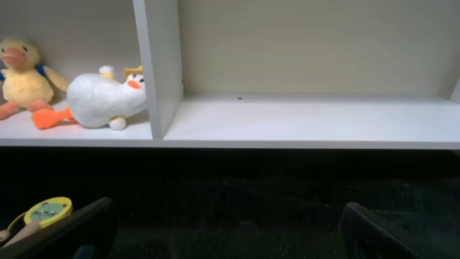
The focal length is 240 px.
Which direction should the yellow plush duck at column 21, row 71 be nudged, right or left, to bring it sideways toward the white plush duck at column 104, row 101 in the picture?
Right
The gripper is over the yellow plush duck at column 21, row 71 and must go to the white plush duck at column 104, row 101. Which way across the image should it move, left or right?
Right
